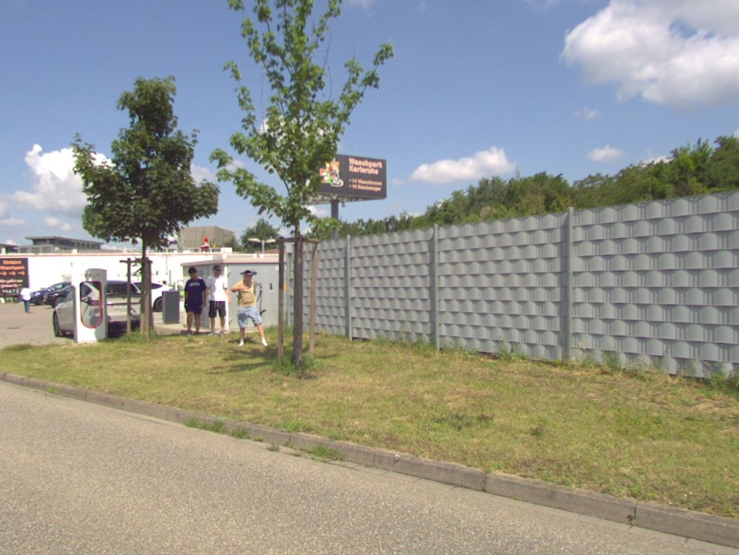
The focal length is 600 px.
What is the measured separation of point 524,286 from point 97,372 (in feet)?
23.0

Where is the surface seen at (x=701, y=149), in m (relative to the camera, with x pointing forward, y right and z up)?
(67.70, 34.43, 12.99)

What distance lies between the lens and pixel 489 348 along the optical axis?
31.7 ft

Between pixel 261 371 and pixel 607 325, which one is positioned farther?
pixel 261 371

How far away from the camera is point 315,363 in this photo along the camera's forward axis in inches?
351

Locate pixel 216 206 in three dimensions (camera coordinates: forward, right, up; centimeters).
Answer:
(1262, -325, 147)

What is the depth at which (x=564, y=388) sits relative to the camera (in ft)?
23.3

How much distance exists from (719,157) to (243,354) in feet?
263

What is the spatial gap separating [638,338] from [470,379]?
80.9 inches

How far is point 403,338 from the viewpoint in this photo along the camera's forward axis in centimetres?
1119

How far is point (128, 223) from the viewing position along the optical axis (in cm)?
1174

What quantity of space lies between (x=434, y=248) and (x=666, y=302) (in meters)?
3.91

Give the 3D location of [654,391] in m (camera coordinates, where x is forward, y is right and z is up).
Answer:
(6.86, 3.03, -1.19)

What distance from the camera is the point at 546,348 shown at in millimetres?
8787

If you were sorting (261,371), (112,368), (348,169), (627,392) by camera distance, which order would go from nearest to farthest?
(627,392), (261,371), (112,368), (348,169)

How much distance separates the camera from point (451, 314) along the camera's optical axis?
33.7ft

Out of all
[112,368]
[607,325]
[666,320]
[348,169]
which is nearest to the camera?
[666,320]

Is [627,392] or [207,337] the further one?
[207,337]

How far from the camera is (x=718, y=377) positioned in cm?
713

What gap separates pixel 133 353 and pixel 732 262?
9762mm

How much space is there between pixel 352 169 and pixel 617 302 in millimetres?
12008

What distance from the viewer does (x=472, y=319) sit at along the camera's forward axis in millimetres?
9898

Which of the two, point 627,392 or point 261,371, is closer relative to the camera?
point 627,392
